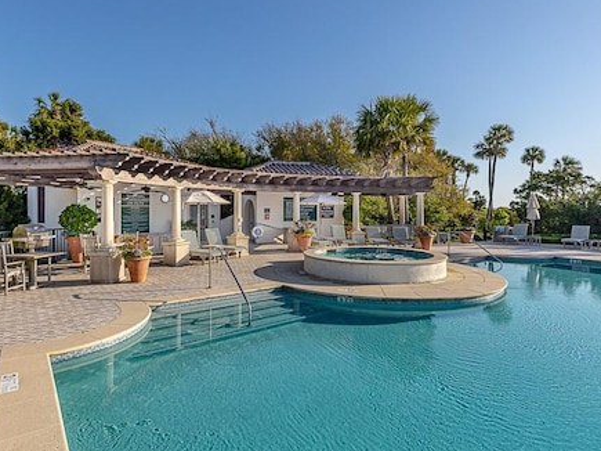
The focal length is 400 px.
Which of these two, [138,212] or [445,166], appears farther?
[445,166]

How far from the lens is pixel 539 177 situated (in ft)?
118

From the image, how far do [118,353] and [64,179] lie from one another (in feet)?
25.5

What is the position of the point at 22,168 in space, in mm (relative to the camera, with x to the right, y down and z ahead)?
(-6466, -1344, 8825)

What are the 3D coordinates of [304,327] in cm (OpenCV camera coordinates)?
(7, 195, 774)

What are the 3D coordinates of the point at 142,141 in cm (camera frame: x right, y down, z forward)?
(-1285, -685, 3134)

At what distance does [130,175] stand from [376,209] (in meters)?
17.5

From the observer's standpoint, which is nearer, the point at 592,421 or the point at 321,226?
the point at 592,421

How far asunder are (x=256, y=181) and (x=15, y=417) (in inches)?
507

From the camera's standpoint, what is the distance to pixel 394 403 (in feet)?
16.1

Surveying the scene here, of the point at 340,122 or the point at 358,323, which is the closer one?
the point at 358,323

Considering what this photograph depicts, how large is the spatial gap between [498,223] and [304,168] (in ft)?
41.6

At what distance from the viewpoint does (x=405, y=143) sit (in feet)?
66.5

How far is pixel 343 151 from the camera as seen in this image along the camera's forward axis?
30.9m

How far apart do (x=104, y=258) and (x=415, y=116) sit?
654 inches

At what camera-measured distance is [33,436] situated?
10.3 feet

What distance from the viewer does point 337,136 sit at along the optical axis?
31054 mm

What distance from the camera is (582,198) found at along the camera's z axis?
75.7 feet

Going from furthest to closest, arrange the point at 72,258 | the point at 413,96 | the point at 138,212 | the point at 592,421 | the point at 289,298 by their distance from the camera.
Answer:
the point at 413,96
the point at 138,212
the point at 72,258
the point at 289,298
the point at 592,421

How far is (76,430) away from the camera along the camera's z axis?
3970 millimetres

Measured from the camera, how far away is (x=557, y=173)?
1402 inches

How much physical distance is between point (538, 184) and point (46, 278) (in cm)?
3765

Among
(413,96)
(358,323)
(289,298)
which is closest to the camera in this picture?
(358,323)
